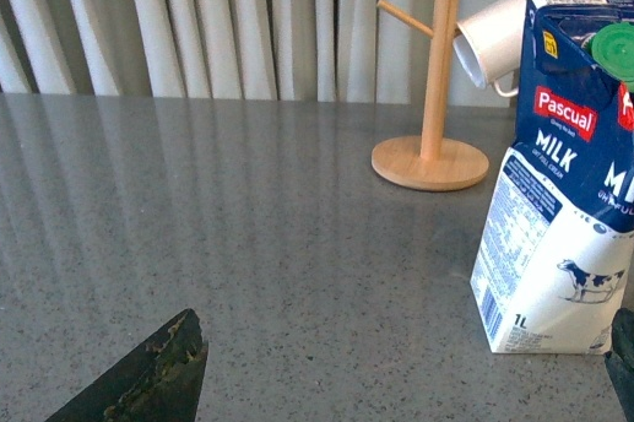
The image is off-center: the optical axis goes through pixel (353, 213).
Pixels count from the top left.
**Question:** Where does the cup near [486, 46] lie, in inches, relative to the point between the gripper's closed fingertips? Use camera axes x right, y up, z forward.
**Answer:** (4.4, 6.9, 13.7)

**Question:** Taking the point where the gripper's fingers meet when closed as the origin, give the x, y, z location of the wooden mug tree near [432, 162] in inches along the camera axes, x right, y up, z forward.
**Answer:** (2.9, 3.0, 16.7)

